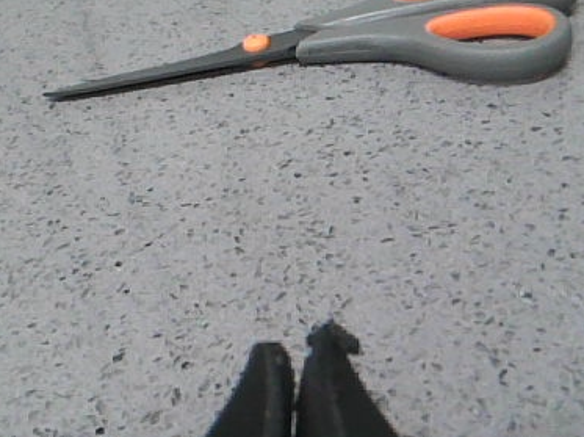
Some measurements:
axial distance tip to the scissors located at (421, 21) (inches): 7.2
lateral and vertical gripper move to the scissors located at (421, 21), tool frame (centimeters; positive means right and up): 4.8, 2.8
